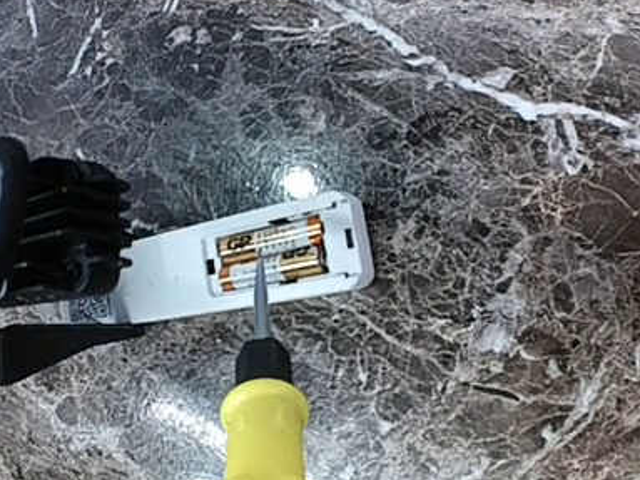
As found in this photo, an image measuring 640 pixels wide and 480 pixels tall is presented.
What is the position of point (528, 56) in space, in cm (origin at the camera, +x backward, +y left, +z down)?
(-20.1, -8.0, -6.9)

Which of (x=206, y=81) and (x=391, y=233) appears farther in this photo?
(x=206, y=81)

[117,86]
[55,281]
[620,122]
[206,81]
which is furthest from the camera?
[117,86]

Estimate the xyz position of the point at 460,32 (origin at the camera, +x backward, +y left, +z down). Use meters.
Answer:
(-0.213, -0.057, -0.081)

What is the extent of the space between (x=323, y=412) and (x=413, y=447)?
1.50 inches

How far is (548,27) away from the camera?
19.9 cm

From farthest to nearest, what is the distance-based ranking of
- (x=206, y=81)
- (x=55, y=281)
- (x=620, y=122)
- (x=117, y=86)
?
(x=117, y=86), (x=206, y=81), (x=620, y=122), (x=55, y=281)

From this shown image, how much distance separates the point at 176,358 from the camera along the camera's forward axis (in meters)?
0.245

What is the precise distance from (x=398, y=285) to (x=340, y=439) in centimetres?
6.3

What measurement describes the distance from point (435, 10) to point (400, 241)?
0.095 metres

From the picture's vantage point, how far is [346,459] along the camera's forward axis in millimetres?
209

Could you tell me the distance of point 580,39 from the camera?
19.4cm

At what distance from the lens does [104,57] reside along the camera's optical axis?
0.944ft

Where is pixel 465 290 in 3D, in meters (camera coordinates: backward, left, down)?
(-0.201, -0.052, 0.018)

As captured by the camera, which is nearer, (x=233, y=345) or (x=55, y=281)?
(x=55, y=281)

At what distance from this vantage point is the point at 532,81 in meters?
0.200

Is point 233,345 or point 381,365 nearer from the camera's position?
point 381,365

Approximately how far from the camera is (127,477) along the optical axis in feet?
0.813

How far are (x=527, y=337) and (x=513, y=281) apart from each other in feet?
0.065

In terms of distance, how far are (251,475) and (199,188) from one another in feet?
0.571

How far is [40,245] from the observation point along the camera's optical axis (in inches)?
5.04

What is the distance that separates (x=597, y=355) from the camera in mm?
180

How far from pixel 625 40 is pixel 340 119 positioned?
118mm
